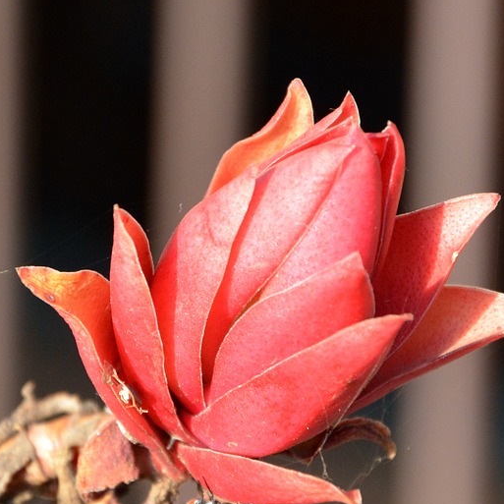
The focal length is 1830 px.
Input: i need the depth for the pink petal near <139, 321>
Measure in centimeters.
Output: Looks like 15.8 centimetres.
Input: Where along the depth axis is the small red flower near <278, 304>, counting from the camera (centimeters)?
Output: Looks like 15.2 centimetres.
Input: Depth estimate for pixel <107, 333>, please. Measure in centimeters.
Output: It's 16.5 centimetres away.
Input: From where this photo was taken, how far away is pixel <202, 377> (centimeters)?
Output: Roughly 16.2 centimetres.
